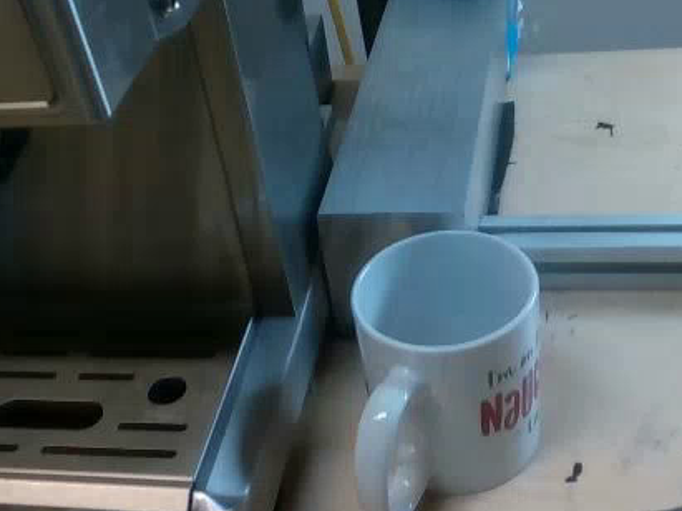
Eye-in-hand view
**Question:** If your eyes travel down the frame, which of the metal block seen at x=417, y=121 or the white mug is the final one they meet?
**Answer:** The white mug.

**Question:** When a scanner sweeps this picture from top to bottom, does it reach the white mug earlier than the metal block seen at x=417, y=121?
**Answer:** No.

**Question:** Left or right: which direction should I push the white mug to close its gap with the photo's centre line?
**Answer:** Left.

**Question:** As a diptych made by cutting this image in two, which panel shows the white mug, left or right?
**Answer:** Right.

